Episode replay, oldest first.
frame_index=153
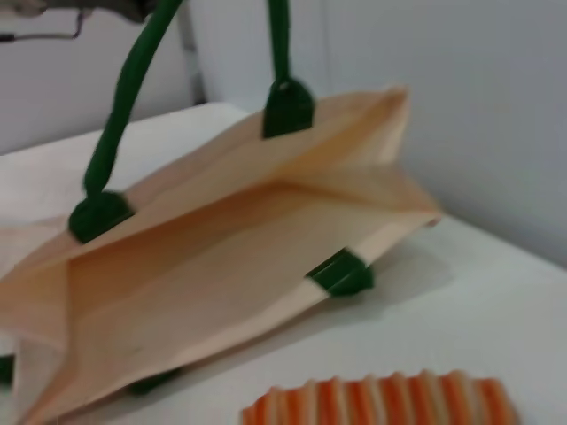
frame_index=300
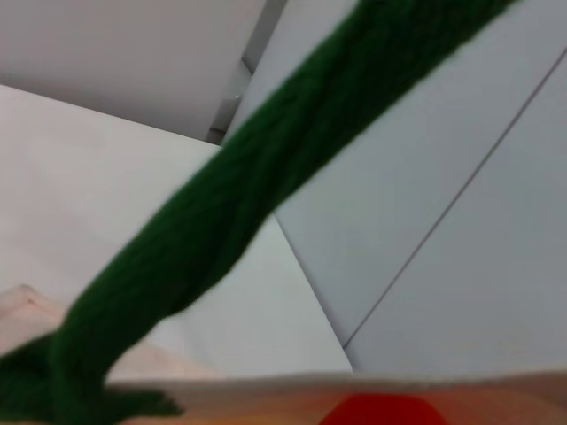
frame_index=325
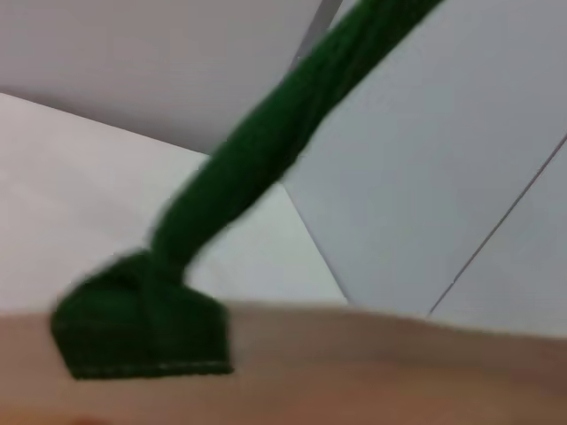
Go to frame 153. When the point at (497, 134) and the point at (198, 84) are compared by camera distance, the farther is the point at (198, 84).
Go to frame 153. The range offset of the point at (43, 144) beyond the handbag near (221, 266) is 39.6 centimeters.
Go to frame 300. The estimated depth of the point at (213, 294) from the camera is 46.2 centimeters.
